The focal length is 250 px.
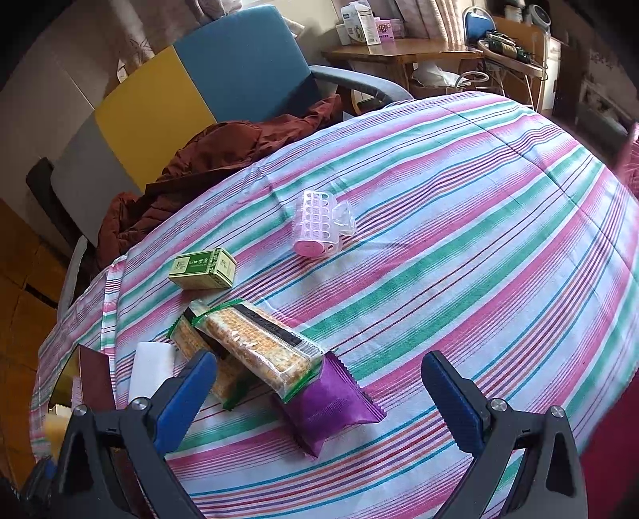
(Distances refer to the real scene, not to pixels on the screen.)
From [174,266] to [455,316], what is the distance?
27.4 centimetres

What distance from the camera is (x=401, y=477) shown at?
11.7cm

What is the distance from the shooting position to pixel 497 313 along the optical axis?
0.498 feet

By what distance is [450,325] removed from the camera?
16.1 centimetres

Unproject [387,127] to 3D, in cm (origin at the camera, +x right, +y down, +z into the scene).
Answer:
(10.2, -22.4, 30.2)

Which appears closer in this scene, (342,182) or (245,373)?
(245,373)

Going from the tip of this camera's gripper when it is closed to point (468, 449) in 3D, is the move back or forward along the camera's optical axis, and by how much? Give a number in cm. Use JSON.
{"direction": "back", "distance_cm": 7.1}

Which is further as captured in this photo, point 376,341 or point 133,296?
point 133,296

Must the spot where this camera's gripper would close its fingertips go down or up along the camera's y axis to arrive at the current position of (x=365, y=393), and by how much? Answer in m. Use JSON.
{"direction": "down", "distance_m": 0.043}

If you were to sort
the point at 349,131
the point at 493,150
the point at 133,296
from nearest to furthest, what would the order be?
the point at 493,150, the point at 133,296, the point at 349,131

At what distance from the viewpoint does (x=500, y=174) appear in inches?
8.32

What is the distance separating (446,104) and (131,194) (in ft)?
2.316

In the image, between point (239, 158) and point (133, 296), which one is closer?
point (133, 296)

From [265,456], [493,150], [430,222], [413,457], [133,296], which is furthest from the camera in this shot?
[133,296]

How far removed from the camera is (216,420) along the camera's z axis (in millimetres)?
172

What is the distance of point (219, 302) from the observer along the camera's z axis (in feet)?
0.765

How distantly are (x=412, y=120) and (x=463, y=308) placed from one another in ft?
0.987

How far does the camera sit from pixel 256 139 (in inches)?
16.82

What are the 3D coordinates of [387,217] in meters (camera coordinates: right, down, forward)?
(0.067, -0.060, 0.227)

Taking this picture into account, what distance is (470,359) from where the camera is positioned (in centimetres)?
14.4

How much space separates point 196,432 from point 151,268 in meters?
0.241

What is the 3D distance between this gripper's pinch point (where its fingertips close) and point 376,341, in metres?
0.061

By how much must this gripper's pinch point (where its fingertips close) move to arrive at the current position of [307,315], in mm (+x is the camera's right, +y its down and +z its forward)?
(-10, -7, 72)

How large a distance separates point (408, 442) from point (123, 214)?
0.677 metres

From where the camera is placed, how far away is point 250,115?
67.6 centimetres

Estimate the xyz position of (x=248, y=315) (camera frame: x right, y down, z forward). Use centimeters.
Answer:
(-5.5, 2.8, 18.6)

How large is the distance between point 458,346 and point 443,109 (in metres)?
0.384
